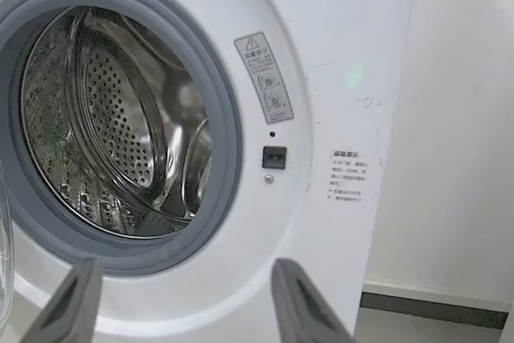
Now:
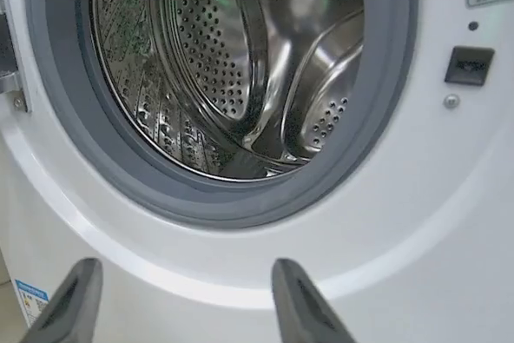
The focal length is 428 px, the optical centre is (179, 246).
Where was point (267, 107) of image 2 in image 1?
[169, 175]
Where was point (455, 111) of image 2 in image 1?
[272, 185]
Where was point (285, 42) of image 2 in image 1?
[177, 127]
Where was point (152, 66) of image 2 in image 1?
[71, 147]
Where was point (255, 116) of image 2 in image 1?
[160, 184]
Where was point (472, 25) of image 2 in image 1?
[272, 133]
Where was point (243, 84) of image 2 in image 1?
[148, 159]
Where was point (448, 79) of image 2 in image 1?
[264, 165]
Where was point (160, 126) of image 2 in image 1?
[81, 196]
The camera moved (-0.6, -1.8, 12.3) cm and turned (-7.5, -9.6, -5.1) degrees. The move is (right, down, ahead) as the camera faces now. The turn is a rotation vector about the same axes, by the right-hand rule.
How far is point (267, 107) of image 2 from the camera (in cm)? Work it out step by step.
In image 1: (169, 175)
Lens distortion: small
Without the rotation = (169, 175) rotated by (7.5, 9.6, 5.1) degrees = (251, 117)
Shift in x = 251 - 267 = -16 px
Pixels from centre = 251 - 179 = 72 px
Depth = (focal length · move right - pixels from centre · move ahead) / shift = (428 · (-0.6) - 72 · 12.3) / (-16) = (-256.8 - 885.6) / (-16) = -1142.4 / (-16) = 71.4 cm
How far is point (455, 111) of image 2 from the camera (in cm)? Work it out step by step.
In image 1: (272, 185)
Lens distortion: small
Without the rotation = (272, 185) rotated by (7.5, 9.6, 5.1) degrees = (363, 134)
Shift in x = 363 - 455 = -92 px
Pixels from centre = 363 - 179 = 184 px
Depth = (focal length · move right - pixels from centre · move ahead) / shift = (428 · (-0.6) - 184 · 12.3) / (-92) = (-256.8 - 2263.2) / (-92) = -2520 / (-92) = 27.4 cm
